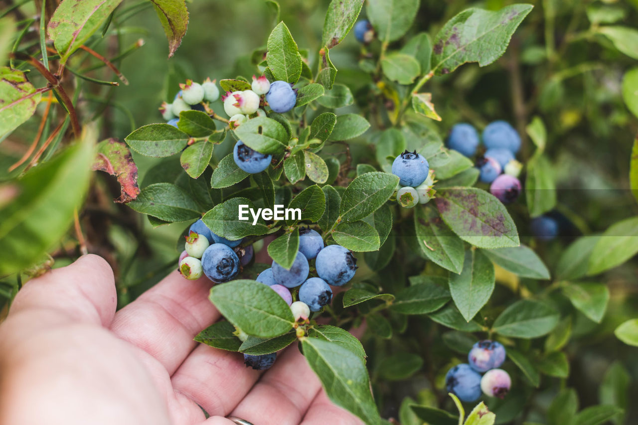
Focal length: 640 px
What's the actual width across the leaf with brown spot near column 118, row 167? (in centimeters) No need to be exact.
about 1cm
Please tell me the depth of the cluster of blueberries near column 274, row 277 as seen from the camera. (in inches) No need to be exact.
about 7in
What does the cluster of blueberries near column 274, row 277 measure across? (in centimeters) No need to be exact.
about 4cm
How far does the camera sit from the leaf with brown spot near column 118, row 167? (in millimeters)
about 177mm
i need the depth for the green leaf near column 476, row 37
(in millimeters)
about 186mm
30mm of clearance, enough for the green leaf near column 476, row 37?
yes
